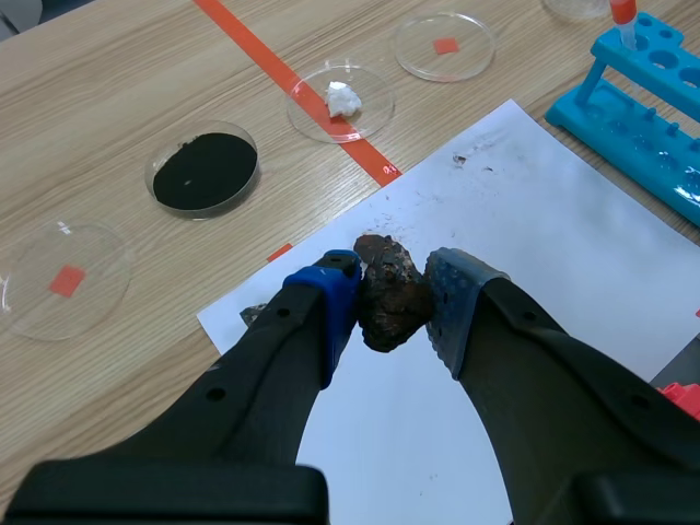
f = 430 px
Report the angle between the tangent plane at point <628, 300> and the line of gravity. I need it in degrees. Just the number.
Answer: 90
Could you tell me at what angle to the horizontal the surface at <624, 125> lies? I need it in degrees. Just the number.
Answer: 5
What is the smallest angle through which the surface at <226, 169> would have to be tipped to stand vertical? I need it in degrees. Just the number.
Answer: 87
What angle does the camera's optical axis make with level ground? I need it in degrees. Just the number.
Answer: 63
